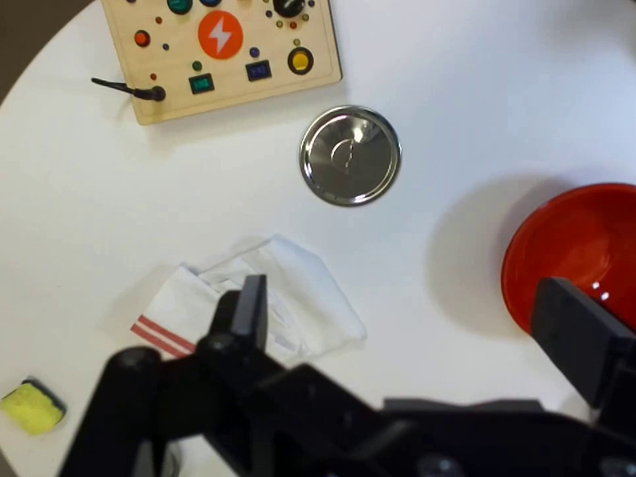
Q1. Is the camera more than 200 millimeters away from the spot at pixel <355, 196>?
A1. Yes

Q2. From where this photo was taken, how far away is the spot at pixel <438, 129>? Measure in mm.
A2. Approx. 474 millimeters

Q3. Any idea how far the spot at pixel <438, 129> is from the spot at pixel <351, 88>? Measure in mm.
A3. Approx. 93 millimeters

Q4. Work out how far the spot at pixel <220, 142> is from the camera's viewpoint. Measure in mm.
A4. Approx. 492 millimeters

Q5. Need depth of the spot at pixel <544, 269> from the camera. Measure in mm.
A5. Approx. 498 millimeters

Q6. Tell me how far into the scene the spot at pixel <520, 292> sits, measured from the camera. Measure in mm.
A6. Approx. 488 millimeters

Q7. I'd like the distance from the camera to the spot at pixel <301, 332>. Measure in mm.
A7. Approx. 534 millimeters

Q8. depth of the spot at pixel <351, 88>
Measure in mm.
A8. Approx. 469 millimeters

